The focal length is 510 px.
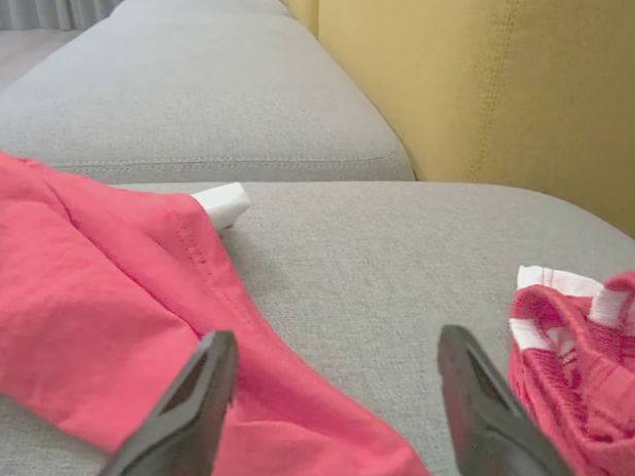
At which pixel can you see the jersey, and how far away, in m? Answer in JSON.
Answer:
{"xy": [63, 283], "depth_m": 0.194}

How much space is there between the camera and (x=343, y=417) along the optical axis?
16.6 centimetres

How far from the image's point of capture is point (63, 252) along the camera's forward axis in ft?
0.678

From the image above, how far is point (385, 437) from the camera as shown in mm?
158

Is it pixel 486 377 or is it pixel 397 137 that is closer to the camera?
pixel 486 377

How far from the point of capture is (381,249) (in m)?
0.310

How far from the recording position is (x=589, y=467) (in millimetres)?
163

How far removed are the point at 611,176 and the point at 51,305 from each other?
57.0 centimetres

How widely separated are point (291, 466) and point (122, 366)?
0.251 feet

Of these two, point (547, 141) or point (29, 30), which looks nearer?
point (547, 141)

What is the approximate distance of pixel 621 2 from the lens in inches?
18.62

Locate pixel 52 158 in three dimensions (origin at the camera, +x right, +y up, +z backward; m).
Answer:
(-0.272, 0.081, -0.540)

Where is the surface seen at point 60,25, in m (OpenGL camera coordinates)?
(-1.588, 1.304, -3.315)

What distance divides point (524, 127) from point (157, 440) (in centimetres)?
52.8

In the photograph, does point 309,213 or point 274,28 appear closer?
point 309,213

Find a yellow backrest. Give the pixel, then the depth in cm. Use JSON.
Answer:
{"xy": [545, 37], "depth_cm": 48.8}

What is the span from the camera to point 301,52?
94.2 cm

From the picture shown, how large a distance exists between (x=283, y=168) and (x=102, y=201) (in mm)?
334

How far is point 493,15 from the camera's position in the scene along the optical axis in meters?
0.503
